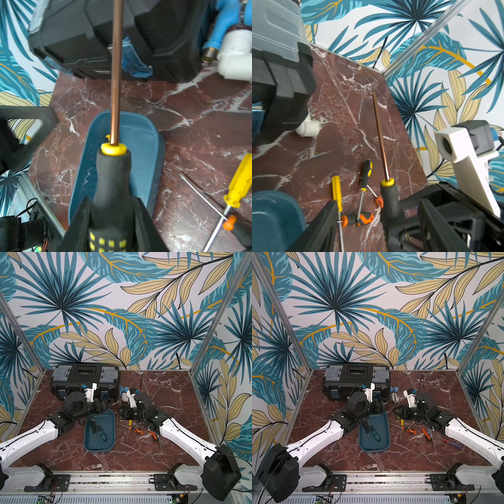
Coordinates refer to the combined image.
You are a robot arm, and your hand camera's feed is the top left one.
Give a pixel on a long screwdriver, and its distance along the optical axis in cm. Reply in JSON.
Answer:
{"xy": [114, 174], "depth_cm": 7.2}

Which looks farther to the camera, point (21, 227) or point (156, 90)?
point (21, 227)

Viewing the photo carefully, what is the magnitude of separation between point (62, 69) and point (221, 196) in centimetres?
42.5

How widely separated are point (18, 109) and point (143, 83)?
0.263m

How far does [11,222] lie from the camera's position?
335mm

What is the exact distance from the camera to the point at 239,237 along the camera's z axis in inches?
7.20

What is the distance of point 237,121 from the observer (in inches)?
8.72

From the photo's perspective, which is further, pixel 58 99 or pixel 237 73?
pixel 58 99

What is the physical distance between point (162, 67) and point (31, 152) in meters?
0.201

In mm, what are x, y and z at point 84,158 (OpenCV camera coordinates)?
(-91, 67, 305)

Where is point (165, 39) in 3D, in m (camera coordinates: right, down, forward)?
(0.045, -0.094, 0.169)

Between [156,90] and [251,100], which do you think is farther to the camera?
[156,90]

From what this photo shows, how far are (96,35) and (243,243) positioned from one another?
304 mm

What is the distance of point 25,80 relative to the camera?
56.2 cm

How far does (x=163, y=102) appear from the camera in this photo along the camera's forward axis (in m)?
0.292

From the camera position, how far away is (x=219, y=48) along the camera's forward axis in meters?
0.235

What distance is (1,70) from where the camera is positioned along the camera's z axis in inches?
19.37

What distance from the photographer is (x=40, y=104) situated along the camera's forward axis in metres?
0.622
